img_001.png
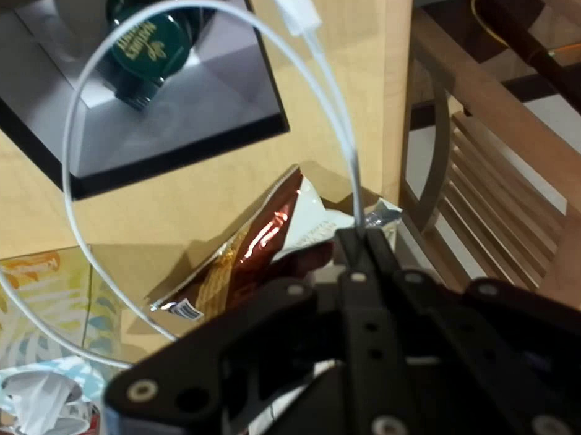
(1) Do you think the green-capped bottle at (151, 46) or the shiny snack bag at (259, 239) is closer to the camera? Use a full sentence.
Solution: In the comparison between the green-capped bottle at (151, 46) and the shiny snack bag at (259, 239), the closer to the camera is the green-capped bottle.
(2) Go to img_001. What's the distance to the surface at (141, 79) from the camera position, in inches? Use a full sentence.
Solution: Looking through the camera, the surface at (141, 79) is about 12.7 in away.
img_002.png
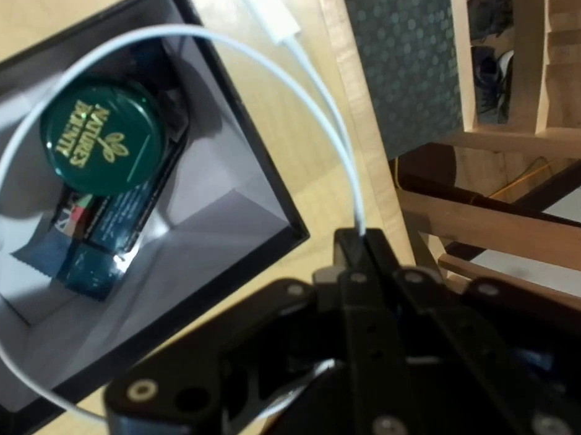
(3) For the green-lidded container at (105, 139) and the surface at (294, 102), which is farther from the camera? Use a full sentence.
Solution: Of the green-lidded container at (105, 139) and the surface at (294, 102), the camera is farther from the surface at (294, 102).
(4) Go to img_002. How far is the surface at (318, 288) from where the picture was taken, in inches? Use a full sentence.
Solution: From the lens, the surface at (318, 288) is about 5.2 in away.
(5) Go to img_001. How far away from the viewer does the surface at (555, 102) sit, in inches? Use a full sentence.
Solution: The camera is separated from the surface at (555, 102) by 53.1 in.
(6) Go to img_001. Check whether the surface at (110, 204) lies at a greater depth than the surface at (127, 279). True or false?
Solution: false
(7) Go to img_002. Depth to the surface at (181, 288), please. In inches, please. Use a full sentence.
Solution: In camera coordinates, the surface at (181, 288) has a depth of 8.7 in.
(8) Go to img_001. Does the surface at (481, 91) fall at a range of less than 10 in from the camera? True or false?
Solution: false
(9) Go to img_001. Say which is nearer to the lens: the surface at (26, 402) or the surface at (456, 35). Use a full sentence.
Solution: From the camera's viewpoint, the closer of the surface at (26, 402) and the surface at (456, 35) is the surface at (26, 402).
